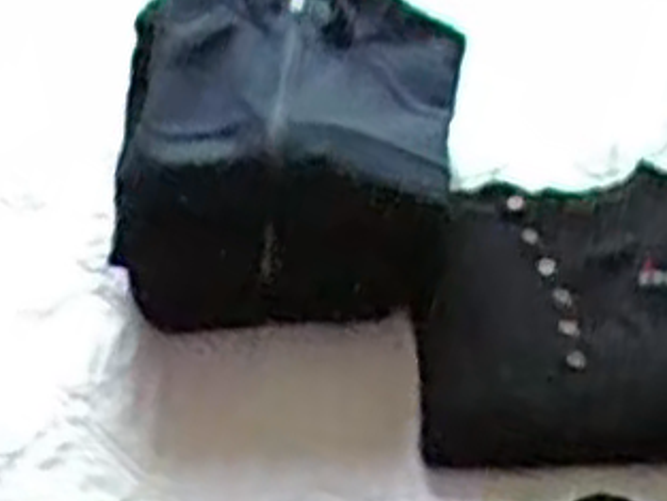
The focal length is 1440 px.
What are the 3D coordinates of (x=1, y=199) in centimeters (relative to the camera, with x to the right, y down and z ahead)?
(-28.3, -4.4, 121.6)

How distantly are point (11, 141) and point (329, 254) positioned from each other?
320 mm

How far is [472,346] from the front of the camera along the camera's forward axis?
111.5cm

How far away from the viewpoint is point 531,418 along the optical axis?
1134mm

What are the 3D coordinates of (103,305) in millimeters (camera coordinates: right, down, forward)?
(-183, 44, 1138)

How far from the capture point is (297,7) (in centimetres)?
117.7

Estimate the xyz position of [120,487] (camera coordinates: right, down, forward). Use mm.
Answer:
(-157, 175, 1049)

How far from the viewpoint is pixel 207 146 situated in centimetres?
108.7

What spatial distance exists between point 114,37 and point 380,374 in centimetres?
35.9

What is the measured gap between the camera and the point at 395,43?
4.028ft

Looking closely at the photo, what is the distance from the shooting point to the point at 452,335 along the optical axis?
1.112m

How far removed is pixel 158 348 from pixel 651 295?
0.386m

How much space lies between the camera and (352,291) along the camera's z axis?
1.102m

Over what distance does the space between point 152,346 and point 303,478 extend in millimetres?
176

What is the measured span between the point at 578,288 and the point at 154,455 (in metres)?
0.346

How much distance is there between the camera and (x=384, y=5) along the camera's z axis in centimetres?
132.4

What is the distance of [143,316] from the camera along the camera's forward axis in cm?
114.8

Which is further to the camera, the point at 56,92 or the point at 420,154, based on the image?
the point at 56,92

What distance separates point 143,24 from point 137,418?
32.1 cm
